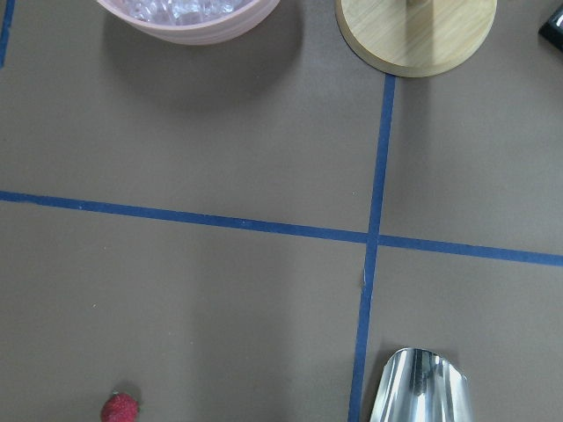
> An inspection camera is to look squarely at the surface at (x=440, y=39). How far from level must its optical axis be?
87 degrees
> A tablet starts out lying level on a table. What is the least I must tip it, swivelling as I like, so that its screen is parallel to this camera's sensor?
6 degrees
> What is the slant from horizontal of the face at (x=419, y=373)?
11 degrees
